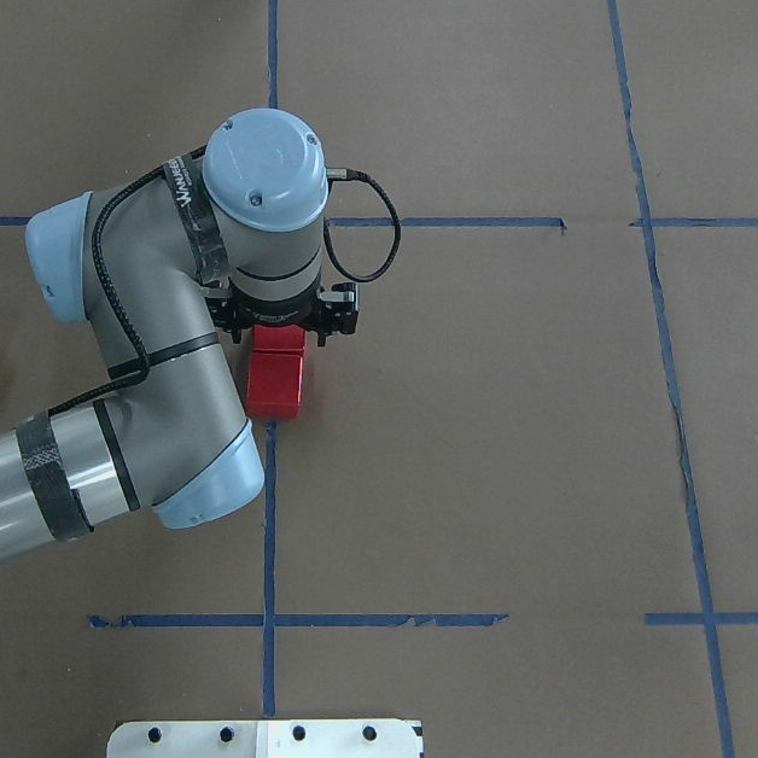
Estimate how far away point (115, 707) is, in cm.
73.1
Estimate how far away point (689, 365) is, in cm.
84.6
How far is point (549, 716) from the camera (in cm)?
73.2
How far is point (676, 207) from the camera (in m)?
0.903
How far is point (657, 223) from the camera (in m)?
0.901
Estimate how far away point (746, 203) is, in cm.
90.7
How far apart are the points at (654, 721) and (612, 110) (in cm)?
62.5
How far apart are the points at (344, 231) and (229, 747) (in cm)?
50.4
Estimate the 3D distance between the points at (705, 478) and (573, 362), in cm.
16.0
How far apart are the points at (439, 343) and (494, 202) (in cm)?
17.1
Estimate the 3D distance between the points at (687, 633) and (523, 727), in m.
0.172
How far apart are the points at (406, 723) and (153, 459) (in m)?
0.384
